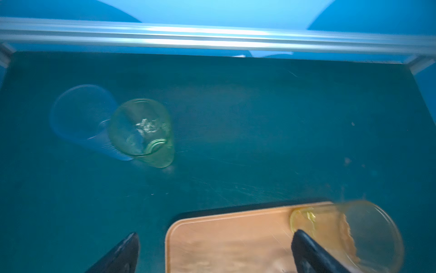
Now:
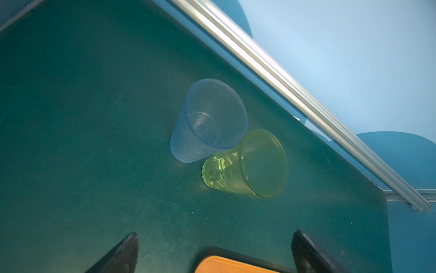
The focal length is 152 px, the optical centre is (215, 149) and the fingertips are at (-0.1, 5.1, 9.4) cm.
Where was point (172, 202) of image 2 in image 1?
[131, 194]
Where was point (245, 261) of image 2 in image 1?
[218, 213]
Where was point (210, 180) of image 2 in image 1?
[158, 163]
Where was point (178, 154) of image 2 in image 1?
[117, 157]
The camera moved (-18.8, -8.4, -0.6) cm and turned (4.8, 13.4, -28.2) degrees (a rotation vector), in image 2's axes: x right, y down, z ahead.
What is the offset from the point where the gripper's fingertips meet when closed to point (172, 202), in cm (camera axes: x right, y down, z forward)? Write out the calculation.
Match in image 1: (131, 194)
Lens distortion: small
Corrected for the turn = (131, 194) rotated by (-4.8, -13.4, 28.2) degrees = (57, 153)
Shift in x = 57 - 172 = -115 px
Pixels from centre = 57 - 215 = -158 px
Depth = (focal length * move right - pixels from centre * move ahead) / shift = (152 * (-18.8) - (-158) * (-0.6)) / (-115) = (-2857.6 - 94.8) / (-115) = -2952.4 / (-115) = 25.7 cm
Right of the camera ~ -7.2 cm
Down from the camera ~ 8.3 cm
Offset = (right, down, depth) - fingertips = (-7.2, 8.3, 25.7) - (-0.1, 5.1, 9.4) = (-7.1, 3.2, 16.3) cm
Is that point where the fingertips would close? no
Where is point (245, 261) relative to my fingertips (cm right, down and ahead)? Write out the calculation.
Match in image 1: (218, 213)
Lens distortion: small
Corrected for the turn = (218, 213) rotated by (-4.8, -13.4, 28.2) degrees = (146, 216)
Shift in x = 146 - 245 = -99 px
Pixels from centre = 146 - 215 = -69 px
Depth = (focal length * move right - pixels from centre * move ahead) / shift = (152 * (-18.8) - (-69) * (-0.6)) / (-99) = (-2857.6 - 41.4) / (-99) = -2899 / (-99) = 29.3 cm
Right of the camera ~ 5.9 cm
Down from the camera ~ 20.0 cm
Offset = (right, down, depth) - fingertips = (5.9, 20.0, 29.3) - (-0.1, 5.1, 9.4) = (6.0, 14.9, 19.9) cm
Is that point where the fingertips would close? no
